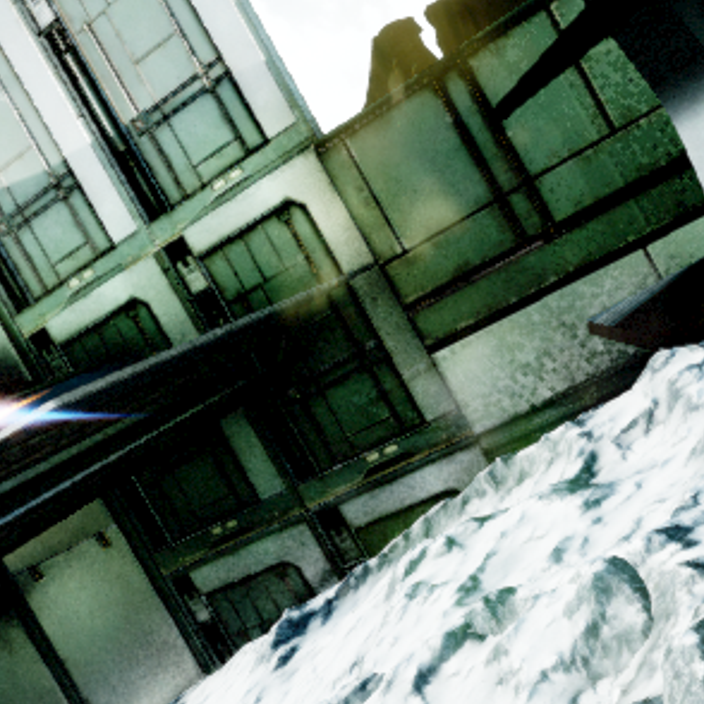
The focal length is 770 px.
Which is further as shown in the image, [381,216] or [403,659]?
[381,216]

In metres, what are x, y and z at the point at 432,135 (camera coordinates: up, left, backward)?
(1.60, -0.60, -5.46)

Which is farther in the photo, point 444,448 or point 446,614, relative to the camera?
point 444,448

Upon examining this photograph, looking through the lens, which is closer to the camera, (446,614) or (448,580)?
(446,614)

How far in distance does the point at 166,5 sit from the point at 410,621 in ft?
16.5

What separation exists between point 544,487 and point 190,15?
4556mm

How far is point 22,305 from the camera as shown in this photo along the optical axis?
25.1 ft

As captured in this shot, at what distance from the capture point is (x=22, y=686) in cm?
898

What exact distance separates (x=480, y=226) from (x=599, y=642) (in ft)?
11.2

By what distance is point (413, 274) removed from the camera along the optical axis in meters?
5.81

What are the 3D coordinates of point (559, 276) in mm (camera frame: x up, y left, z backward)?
(557, -1513, -5364)

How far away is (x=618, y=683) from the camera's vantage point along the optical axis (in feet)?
8.33

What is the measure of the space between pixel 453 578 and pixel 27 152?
17.7 feet

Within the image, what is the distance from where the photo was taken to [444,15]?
5.58 metres

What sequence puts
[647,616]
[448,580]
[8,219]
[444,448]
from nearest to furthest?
[647,616]
[448,580]
[444,448]
[8,219]

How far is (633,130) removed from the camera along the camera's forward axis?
193 inches

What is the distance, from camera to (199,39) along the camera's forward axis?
6.17m

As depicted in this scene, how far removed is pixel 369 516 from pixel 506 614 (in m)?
3.33

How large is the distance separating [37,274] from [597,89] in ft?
17.4

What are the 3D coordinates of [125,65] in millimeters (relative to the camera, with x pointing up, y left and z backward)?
(2416, 1851, -6509)

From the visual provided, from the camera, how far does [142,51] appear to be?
21.0ft

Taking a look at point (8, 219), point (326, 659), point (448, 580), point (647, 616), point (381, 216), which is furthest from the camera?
point (8, 219)

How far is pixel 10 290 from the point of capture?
25.1 ft
